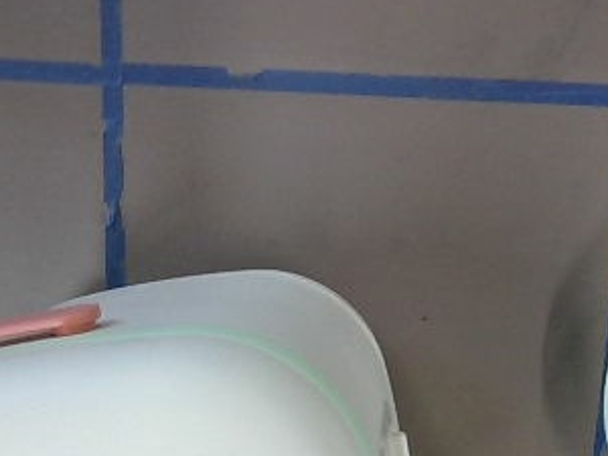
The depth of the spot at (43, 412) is twenty-nine centimetres.
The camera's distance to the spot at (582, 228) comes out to forty-three centimetres.
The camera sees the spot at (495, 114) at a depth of forty-three centimetres.
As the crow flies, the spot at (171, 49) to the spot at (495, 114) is fifteen centimetres.
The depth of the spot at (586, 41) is forty-one centimetres.
